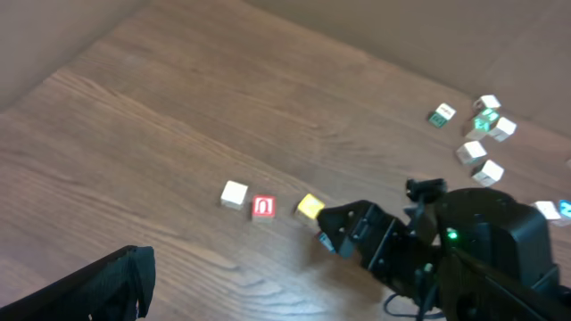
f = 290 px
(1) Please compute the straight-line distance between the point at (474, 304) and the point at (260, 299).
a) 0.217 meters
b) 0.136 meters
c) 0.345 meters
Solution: c) 0.345 meters
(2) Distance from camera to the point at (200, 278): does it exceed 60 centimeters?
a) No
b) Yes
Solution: a) No
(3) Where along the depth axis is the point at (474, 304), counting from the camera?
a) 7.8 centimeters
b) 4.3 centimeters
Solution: a) 7.8 centimeters
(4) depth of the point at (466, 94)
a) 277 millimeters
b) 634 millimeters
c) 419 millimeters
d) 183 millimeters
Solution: b) 634 millimeters
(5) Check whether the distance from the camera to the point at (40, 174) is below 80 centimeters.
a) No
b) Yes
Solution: b) Yes
